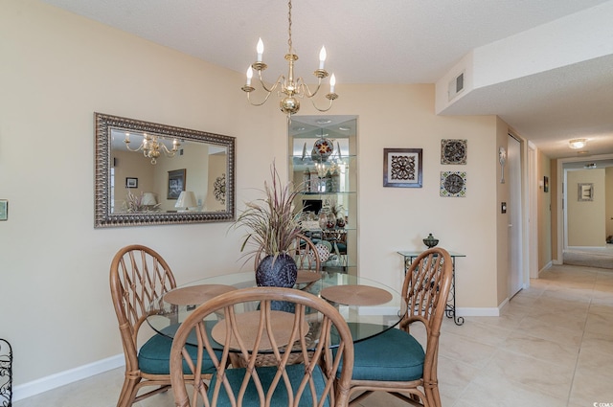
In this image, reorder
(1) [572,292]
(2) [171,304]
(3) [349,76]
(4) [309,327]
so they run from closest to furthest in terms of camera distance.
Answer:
(4) [309,327] → (2) [171,304] → (3) [349,76] → (1) [572,292]

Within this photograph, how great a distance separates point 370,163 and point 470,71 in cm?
125

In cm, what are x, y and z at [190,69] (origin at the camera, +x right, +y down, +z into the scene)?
(-104, -120, 274)

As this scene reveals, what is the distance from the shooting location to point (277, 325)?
4.07 ft

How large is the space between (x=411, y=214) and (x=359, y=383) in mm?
2292

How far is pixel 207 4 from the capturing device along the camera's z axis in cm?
201

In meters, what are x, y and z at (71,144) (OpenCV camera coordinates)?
(-1.63, -0.41, 2.12)

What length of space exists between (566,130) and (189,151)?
182 inches

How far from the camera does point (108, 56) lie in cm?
229

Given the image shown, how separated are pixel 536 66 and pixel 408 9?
3.50 feet

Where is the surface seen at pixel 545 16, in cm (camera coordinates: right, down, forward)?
(163, -127, 209)

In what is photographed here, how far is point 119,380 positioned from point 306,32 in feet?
9.32

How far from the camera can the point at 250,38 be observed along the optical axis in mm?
2436

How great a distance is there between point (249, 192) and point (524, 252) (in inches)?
159

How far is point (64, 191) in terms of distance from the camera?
2092 mm

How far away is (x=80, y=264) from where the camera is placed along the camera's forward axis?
2160 millimetres

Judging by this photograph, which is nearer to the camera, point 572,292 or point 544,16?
point 544,16

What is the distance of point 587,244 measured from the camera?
8.56 metres

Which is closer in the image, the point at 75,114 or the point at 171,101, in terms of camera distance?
the point at 75,114

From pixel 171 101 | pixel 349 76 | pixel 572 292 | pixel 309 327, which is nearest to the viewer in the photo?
pixel 309 327

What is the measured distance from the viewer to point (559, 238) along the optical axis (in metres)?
6.22

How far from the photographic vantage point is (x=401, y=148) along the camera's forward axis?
3383 mm

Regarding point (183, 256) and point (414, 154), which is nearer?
point (183, 256)
